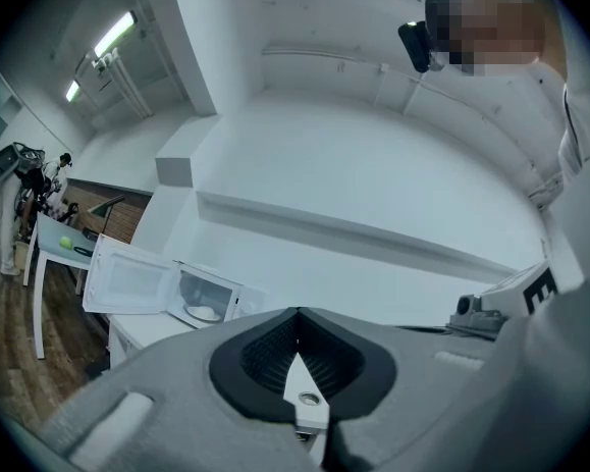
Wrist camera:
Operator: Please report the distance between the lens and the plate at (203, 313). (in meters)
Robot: 0.586
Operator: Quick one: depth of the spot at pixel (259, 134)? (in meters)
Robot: 1.153
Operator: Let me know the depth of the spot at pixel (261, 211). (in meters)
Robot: 1.053
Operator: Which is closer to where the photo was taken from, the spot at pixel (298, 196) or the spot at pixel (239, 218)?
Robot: spot at pixel (298, 196)
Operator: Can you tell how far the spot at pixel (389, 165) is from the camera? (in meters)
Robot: 1.005
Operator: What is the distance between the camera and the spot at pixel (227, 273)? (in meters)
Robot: 0.940
